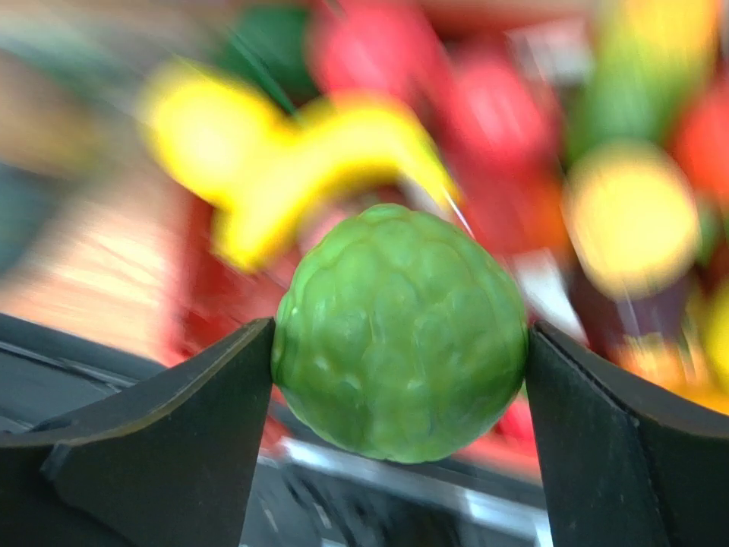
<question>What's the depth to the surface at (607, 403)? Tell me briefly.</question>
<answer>Roughly 83 millimetres from the viewpoint.</answer>
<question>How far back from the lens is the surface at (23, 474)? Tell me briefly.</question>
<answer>Maybe 54 millimetres.</answer>
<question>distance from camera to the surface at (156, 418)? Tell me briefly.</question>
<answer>The surface at (156, 418) sits about 81 millimetres away.</answer>
